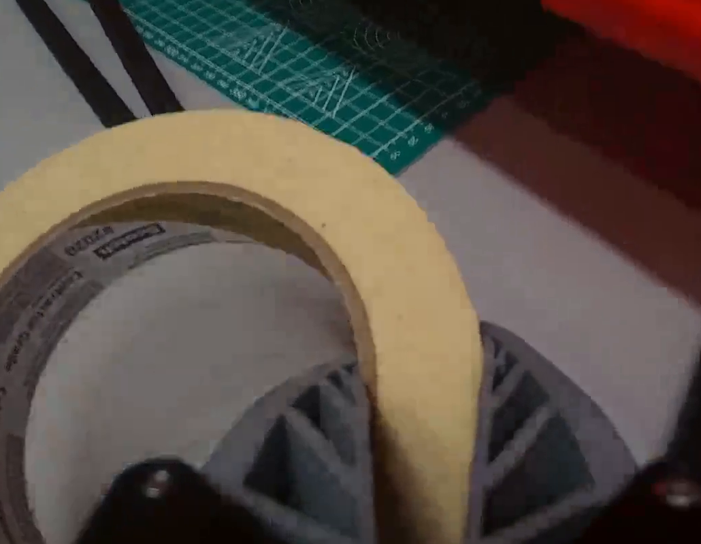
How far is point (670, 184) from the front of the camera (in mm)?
226

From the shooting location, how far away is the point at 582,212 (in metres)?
0.222

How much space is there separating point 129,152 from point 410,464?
3.13 inches

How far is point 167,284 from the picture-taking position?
0.714 ft

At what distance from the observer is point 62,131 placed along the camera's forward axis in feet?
0.887

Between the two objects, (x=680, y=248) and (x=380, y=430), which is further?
(x=680, y=248)

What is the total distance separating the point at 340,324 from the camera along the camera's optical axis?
0.660ft

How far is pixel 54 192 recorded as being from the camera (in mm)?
129

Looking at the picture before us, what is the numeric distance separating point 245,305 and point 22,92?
0.541 ft

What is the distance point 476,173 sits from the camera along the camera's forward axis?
0.237 m

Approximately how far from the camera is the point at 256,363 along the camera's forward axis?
0.648 ft

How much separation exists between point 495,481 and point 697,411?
4.12 inches

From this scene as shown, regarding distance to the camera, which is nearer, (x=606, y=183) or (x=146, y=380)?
(x=146, y=380)

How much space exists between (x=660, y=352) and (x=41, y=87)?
0.894 ft

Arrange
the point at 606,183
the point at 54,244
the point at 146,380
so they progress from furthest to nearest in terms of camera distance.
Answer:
the point at 606,183, the point at 146,380, the point at 54,244

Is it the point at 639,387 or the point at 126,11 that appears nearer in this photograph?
the point at 639,387

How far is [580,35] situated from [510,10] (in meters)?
0.037

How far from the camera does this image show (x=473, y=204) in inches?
8.99

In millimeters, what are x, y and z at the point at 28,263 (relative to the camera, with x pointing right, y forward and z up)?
(-61, 127, 1)

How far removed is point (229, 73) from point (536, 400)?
231 millimetres

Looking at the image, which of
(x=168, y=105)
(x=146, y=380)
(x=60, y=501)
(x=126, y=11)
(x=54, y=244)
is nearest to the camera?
(x=54, y=244)

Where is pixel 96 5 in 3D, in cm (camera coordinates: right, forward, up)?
(-12.6, 31.1, 12.7)

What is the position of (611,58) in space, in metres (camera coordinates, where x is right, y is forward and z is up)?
(0.115, 0.275, 0.093)
